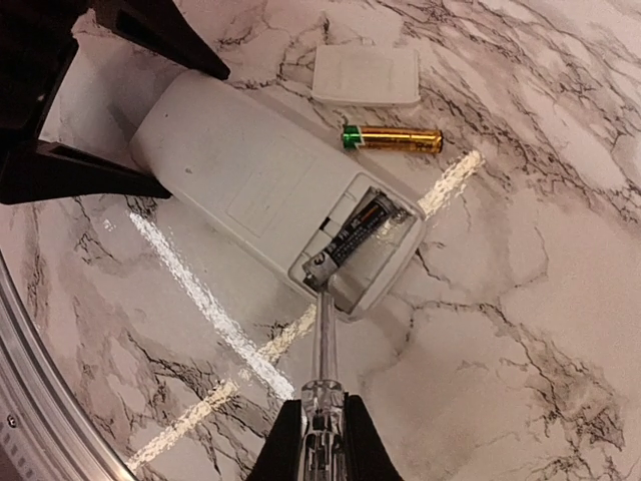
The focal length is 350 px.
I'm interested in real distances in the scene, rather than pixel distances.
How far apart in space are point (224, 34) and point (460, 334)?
7.48 inches

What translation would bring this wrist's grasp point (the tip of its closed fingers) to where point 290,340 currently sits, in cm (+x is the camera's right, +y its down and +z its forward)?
(-1.2, -0.8, 4.9)

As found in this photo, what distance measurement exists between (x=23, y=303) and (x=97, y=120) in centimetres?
12.7

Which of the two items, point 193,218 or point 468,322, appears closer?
point 468,322

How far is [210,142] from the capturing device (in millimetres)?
135

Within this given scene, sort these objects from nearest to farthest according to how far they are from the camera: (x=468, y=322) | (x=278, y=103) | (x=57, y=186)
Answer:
1. (x=57, y=186)
2. (x=468, y=322)
3. (x=278, y=103)

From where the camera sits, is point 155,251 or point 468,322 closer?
point 468,322

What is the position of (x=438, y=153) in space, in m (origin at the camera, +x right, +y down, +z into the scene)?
(0.055, -0.037, 0.141)

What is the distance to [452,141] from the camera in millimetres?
141

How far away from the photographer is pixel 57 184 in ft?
0.335

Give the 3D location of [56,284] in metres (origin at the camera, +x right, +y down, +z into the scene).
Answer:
(-0.151, 0.027, 0.164)

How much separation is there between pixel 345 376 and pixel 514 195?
10.8cm

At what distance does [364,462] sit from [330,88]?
0.143m

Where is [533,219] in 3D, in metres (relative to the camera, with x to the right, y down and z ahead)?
(0.099, -0.008, 0.133)

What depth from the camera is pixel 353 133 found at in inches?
5.44

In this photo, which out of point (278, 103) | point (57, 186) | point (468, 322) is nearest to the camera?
point (57, 186)

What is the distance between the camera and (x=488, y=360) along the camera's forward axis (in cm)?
13.0

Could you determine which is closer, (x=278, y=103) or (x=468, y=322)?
(x=468, y=322)

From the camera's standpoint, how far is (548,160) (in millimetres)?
134

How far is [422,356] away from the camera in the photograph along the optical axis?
13.5cm

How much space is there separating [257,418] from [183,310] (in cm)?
6.0

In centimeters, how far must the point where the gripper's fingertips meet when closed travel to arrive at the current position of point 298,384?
4.9

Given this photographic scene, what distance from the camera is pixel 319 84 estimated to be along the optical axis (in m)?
0.148

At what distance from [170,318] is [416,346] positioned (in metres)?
0.112

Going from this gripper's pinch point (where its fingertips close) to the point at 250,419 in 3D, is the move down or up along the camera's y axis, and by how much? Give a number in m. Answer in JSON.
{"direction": "down", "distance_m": 0.032}

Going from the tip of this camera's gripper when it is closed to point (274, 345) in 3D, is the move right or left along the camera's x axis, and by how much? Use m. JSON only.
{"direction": "left", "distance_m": 0.019}

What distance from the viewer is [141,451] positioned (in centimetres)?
14.7
